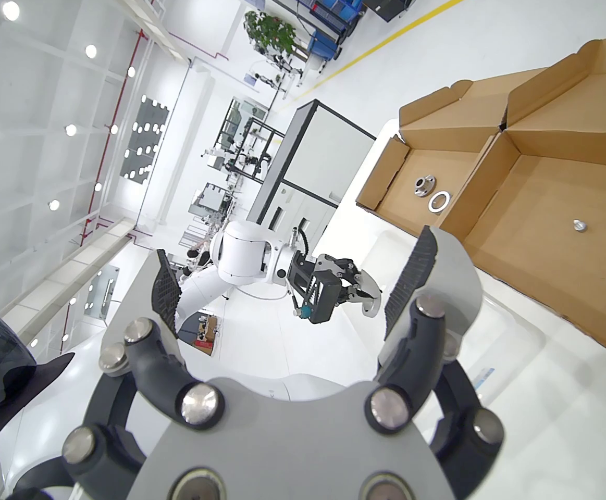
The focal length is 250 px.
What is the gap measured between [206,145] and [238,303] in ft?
11.722

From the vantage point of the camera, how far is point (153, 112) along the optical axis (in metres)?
5.035

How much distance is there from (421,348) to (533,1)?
2.313 metres

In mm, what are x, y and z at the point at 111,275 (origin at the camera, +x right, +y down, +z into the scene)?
(-4325, 597, 5427)

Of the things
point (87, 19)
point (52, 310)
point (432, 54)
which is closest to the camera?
point (432, 54)

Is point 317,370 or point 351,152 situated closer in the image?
point 351,152

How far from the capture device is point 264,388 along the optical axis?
0.531m

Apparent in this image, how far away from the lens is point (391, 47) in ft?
9.272

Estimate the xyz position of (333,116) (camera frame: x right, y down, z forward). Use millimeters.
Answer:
(123, -587, 1072)

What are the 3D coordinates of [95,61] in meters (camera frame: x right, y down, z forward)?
(-3.303, -2.970, 3.491)

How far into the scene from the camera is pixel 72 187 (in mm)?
4231

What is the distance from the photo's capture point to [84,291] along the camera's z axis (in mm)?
5088

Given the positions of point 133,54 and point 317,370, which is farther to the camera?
point 133,54

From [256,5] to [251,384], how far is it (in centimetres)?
655.4

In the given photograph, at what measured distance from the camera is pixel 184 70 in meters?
4.962

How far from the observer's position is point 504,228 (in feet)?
1.323

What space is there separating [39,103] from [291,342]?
14.853ft

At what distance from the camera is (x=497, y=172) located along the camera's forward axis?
0.422m

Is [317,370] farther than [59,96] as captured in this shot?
No

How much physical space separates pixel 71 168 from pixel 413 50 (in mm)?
5467

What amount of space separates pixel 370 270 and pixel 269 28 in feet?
19.918

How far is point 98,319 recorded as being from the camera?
5317mm

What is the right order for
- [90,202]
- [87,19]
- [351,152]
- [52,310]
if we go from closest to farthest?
[351,152] → [87,19] → [52,310] → [90,202]
